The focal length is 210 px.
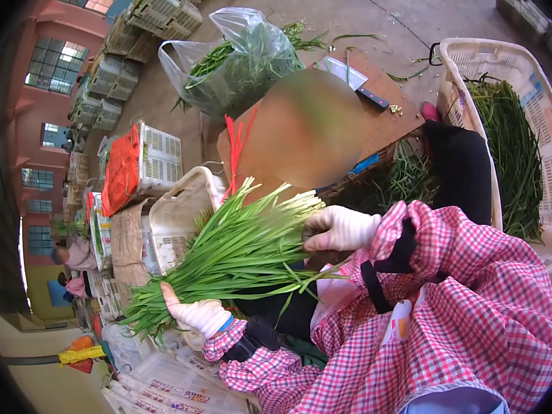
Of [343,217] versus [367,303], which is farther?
[367,303]

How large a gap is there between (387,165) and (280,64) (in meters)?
0.605

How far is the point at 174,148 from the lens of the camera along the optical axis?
137.5 centimetres

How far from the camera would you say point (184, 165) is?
1.457 metres

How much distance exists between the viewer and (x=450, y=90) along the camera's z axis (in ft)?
1.290

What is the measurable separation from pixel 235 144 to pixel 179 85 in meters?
0.521

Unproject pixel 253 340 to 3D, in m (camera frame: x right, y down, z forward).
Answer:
(-0.038, 0.223, 0.305)

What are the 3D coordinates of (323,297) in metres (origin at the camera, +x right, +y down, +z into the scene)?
(0.107, 0.205, 0.441)

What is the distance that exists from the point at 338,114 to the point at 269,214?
36.7 cm

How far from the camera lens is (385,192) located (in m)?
0.709

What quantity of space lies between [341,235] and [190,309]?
0.884 ft

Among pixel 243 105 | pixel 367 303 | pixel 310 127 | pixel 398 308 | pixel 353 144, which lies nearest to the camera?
pixel 398 308

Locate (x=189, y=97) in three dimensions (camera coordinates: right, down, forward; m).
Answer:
(-0.437, -0.542, 0.894)

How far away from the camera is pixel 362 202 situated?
2.479 feet

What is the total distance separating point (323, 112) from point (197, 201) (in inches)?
28.24

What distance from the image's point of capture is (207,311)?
30.1 cm

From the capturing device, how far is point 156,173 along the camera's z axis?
3.847 ft

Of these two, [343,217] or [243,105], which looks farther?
[243,105]

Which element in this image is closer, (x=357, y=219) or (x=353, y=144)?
(x=357, y=219)

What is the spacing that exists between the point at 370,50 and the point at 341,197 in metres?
0.769

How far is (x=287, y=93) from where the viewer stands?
63.4 centimetres

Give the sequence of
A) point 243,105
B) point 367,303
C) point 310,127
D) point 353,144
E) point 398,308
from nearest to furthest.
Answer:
1. point 398,308
2. point 367,303
3. point 353,144
4. point 310,127
5. point 243,105

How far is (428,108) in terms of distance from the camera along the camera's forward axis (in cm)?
60.0
